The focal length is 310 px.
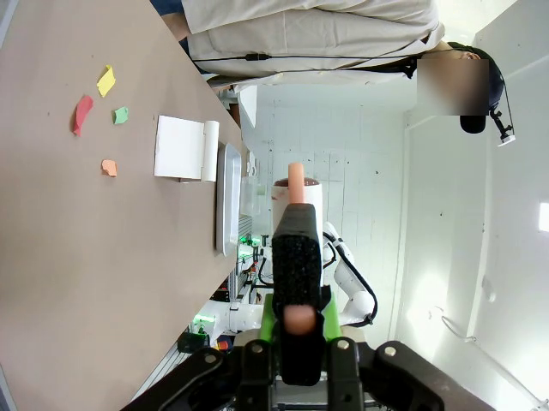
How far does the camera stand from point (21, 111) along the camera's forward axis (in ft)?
0.617

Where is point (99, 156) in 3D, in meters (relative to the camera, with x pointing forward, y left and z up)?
(0.320, 0.204, 0.063)

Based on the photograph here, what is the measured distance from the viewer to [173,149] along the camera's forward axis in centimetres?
49.8

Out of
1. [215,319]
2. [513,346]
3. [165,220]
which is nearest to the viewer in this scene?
[165,220]

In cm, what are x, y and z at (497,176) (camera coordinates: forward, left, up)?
(191.4, -167.4, 25.2)

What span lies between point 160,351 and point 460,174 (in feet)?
9.080

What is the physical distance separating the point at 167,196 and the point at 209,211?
1.024ft

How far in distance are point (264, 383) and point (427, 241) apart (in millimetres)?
3374

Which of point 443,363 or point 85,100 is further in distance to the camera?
point 443,363

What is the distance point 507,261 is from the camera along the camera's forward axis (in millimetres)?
1749

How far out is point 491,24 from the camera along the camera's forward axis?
1731 millimetres

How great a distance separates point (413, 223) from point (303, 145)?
1.665 m

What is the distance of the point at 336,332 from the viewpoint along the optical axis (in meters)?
0.104

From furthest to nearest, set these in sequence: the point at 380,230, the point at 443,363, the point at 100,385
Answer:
the point at 380,230 > the point at 443,363 > the point at 100,385

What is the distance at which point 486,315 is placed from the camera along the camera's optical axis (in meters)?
1.887

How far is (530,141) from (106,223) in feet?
7.534

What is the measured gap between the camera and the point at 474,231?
2.195 meters

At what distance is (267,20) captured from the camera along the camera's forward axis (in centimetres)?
66.0

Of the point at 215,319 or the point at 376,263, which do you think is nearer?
the point at 215,319

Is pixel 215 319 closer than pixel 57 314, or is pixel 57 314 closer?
pixel 57 314

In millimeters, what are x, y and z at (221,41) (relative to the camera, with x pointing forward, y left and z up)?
(690, 132, 420)

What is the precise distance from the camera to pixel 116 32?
0.311 meters

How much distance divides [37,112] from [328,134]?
12.661 feet
